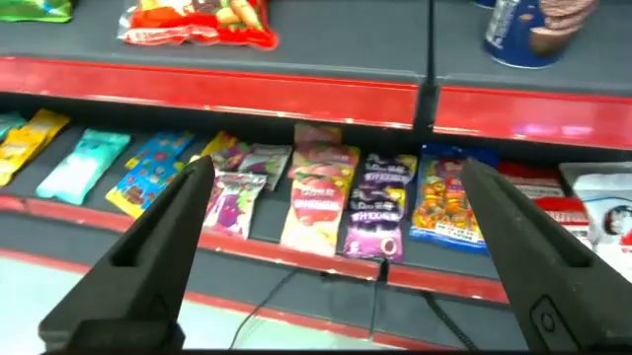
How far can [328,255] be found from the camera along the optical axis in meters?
0.63

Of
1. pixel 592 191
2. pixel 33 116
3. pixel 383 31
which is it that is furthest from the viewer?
pixel 33 116

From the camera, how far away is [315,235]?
64.5 cm

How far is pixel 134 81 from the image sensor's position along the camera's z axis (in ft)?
1.13

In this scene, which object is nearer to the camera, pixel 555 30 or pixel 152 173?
pixel 555 30

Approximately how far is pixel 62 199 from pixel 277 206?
1.915 feet

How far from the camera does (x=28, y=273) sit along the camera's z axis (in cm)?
114.6

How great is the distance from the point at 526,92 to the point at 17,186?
1.10 m

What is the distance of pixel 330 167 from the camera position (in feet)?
2.33

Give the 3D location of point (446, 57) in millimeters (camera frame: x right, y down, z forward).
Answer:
(120, -115, 292)

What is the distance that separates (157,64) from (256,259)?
2.622ft

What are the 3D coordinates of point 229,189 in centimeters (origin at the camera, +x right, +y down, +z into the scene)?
(-19.2, 1.3, 72.6)

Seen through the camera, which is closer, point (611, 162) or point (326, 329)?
point (611, 162)

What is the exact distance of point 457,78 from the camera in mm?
270

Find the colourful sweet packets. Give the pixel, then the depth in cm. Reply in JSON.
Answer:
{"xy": [316, 197], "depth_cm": 66.7}

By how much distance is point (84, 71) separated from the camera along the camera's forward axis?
0.35 metres

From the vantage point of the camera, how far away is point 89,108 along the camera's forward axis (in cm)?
92.4

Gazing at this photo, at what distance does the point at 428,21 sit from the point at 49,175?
95.7 cm
